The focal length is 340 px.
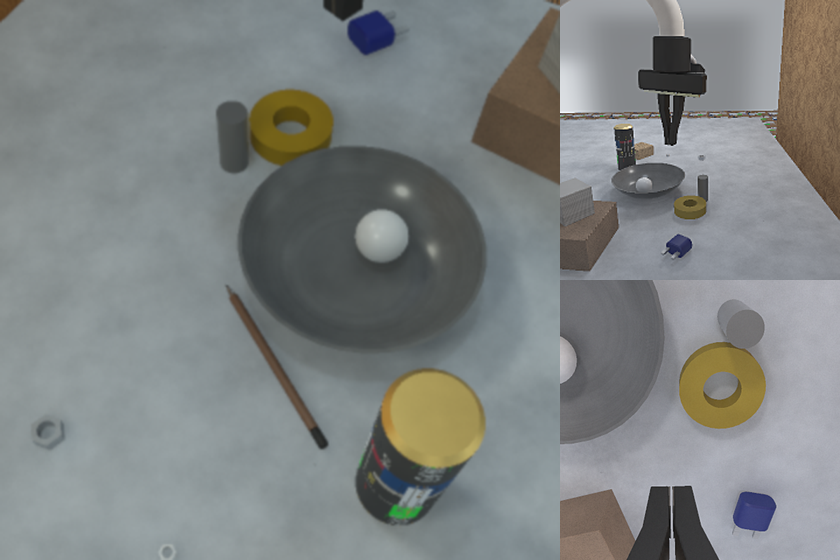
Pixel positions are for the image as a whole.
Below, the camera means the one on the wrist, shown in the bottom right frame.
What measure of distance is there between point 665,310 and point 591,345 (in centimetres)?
6.7

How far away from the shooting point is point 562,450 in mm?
320

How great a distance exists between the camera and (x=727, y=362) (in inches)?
10.67

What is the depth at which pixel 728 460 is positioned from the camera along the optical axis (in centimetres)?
33.4

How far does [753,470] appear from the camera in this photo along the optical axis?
341mm

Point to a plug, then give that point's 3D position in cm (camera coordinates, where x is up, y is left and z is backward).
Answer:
[753,513], at (-9.2, -5.2, -33.3)

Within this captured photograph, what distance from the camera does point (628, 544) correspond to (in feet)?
1.149

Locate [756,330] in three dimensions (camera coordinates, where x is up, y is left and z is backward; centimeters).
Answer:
(5.8, -3.7, -22.1)

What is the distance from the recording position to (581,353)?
0.906 ft

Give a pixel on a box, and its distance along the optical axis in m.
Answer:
(561,540), 0.291 m

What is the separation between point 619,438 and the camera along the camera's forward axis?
0.317 meters

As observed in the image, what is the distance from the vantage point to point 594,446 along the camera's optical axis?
1.049 ft

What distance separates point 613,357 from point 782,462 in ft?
0.622

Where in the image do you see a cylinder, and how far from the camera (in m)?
(741, 323), 0.219 m

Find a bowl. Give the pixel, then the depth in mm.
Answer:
[565, 306], 259 mm

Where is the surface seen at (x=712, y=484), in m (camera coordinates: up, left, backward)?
(-0.066, -0.012, -0.345)
